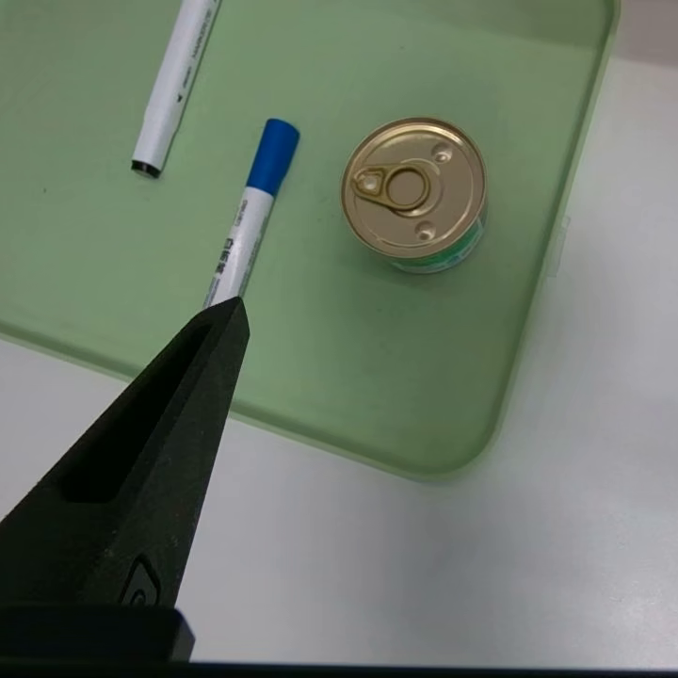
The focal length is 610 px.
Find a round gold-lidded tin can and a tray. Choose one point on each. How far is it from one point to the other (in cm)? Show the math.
Round gold-lidded tin can: at (414, 194), depth ≈ 27.3 cm
Tray: at (55, 250), depth ≈ 34.5 cm
Difference in the image plane ≈ 20.6 cm
Depth difference = 34.5 − 27.3 = 7.2 cm
Distance = √(difference in the image plane² + depth difference²) = √(20.6² + 7.2²) = 21.8 cm
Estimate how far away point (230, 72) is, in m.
0.341
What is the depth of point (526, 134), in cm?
30.4
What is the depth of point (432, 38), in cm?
32.1
